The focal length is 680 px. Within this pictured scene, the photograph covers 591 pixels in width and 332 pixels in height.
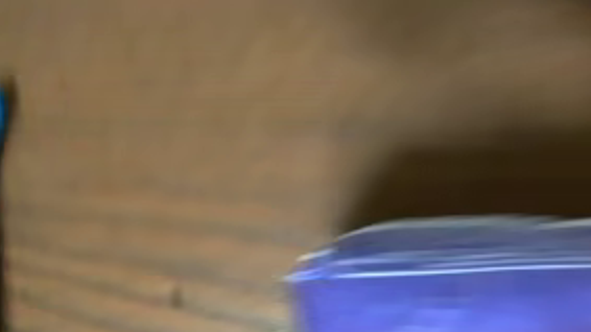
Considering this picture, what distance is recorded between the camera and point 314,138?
21.8 cm

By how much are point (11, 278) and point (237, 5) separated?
13.4 centimetres

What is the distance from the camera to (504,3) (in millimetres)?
203

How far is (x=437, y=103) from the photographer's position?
20.8 cm

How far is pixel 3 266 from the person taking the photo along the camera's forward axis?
252 millimetres

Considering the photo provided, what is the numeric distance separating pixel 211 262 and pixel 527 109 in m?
0.106

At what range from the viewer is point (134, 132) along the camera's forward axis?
0.236 meters

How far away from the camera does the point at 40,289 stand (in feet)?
0.810

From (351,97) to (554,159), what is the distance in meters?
0.059

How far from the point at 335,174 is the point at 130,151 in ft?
0.240

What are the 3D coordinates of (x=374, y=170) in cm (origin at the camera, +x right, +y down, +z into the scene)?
(2.3, 0.2, 21.2)

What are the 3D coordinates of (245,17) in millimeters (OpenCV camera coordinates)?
(-17, -47, 225)

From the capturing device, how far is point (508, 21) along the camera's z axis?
203 millimetres

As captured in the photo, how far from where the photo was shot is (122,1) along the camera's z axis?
23.7 cm

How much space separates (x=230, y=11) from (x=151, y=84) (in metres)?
0.036

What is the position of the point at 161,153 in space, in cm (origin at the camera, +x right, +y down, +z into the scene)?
(-4.6, -0.4, 23.3)

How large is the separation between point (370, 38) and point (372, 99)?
0.018 meters

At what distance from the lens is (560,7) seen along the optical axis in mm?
199
